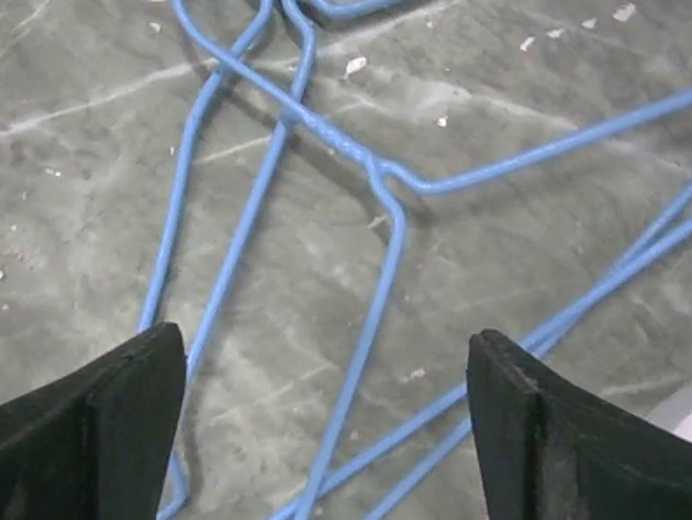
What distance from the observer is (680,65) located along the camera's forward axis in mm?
204

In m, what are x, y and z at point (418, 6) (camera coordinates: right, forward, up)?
(0.023, 0.212, 0.078)

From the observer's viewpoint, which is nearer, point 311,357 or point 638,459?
point 638,459

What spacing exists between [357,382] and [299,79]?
9.1cm

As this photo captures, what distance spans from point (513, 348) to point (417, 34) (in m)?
0.121

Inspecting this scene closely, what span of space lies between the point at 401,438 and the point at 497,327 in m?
0.043

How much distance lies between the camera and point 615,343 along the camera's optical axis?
20.1cm

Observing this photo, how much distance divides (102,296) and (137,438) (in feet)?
0.367

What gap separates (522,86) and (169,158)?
0.364 feet

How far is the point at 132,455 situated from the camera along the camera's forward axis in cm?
11.1

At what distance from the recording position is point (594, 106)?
20.6 centimetres

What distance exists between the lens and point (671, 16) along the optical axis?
205mm

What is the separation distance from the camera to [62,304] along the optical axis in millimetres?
217

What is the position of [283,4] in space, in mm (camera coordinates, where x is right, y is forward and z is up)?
(-20, 216, 80)

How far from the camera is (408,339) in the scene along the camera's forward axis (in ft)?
0.678

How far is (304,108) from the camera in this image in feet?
0.644

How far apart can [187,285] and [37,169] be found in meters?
0.062

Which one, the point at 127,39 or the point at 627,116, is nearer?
the point at 627,116

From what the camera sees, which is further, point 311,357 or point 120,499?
point 311,357

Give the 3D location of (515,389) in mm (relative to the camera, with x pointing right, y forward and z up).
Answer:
(25, 103, -19)

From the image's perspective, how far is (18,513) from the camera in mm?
74

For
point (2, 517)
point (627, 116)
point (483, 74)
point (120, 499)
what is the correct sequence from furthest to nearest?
1. point (483, 74)
2. point (627, 116)
3. point (120, 499)
4. point (2, 517)

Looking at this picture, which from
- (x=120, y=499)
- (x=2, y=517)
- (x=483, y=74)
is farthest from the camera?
(x=483, y=74)
